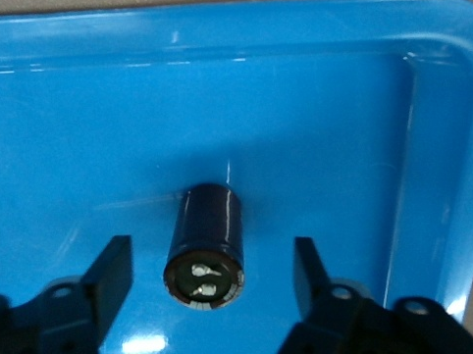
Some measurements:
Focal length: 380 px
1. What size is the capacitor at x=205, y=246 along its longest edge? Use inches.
2.0 in
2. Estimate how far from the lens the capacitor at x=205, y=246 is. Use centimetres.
13.3 cm
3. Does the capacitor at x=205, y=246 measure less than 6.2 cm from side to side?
Yes
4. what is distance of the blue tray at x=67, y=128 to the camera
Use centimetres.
16.0 cm
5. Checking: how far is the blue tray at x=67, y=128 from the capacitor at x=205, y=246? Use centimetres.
7.8 cm
